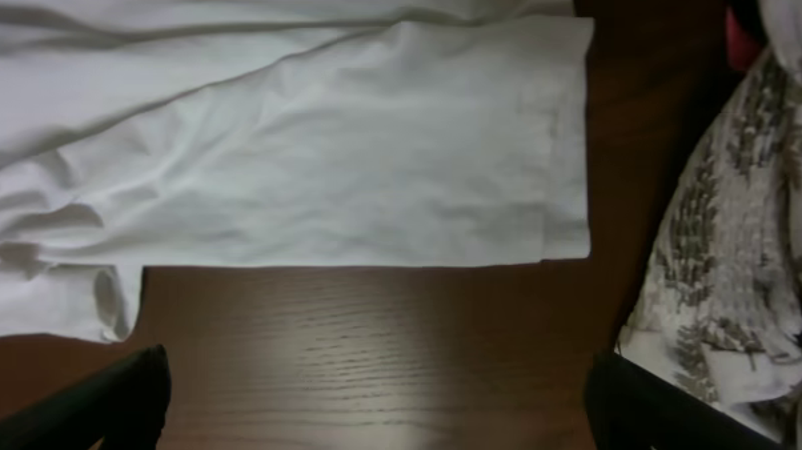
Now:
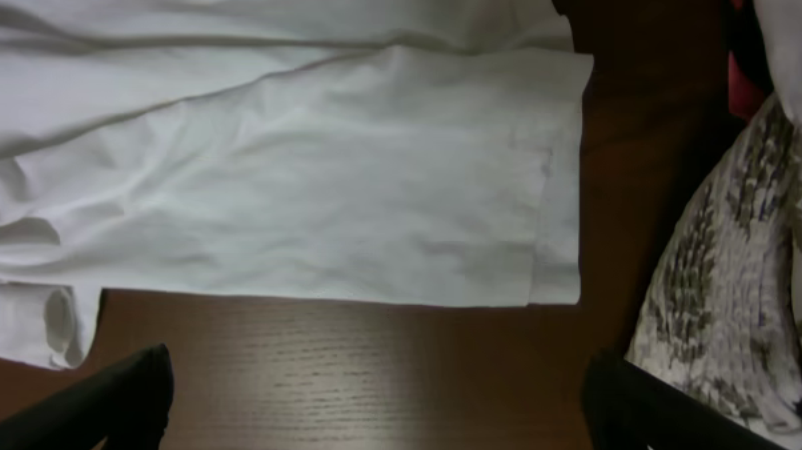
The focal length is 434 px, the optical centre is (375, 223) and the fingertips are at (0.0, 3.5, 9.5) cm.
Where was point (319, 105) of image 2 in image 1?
[334, 83]
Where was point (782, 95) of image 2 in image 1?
[776, 44]
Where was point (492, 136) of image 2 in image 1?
[499, 103]
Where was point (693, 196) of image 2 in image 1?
[695, 148]
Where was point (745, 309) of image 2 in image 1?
[747, 252]
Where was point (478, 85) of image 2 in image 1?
[484, 55]
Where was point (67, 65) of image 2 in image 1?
[99, 59]
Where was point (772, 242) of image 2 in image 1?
[771, 187]
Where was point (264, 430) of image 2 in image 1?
[298, 391]
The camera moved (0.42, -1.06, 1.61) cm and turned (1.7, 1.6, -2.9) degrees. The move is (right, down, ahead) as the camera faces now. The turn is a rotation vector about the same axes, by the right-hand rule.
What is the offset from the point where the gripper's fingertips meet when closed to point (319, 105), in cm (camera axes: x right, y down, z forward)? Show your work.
Same point in image 1: (334, 83)
Lens distortion: small, but there's too little parallax to triangulate reliably
Depth ≈ 23.5 cm
Right of the camera = (x − centre x) × depth / focal length = (319 − 375) × 23.5 / 434 = -3.0 cm
Down from the camera = (y − centre y) × depth / focal length = (105 − 223) × 23.5 / 434 = -6.4 cm
From the fingertips = (right, down, depth) − fingertips = (-3.0, -6.4, 23.5) − (0.0, 3.5, 9.5) = (-3.0, -9.9, 14.0) cm
If I closed now, would that point be between the fingertips? no
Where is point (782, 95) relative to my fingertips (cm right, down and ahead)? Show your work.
Same point in image 1: (776, 44)
Lens distortion: small
Without the rotation = (776, 44) rotated by (-1.7, -1.6, 2.9) degrees = (758, 82)
Parallax in x = 758 − 782 = -24 px
Pixels from centre = 758 − 375 = 383 px
Depth = (focal length × move right − pixels from centre × move ahead) / parallax = (434 × 0.42 − 383 × 1.61) / (-24) = (182.28 − 616.63) / (-24) = -434.35 / (-24) = 18.1 cm
Right of the camera ≈ 17.2 cm
Down from the camera ≈ -5.4 cm
From the fingertips = (right, down, depth) − fingertips = (17.2, -5.4, 18.1) − (0.0, 3.5, 9.5) = (17.2, -8.9, 8.6) cm
If I closed now, would that point be between the fingertips? no
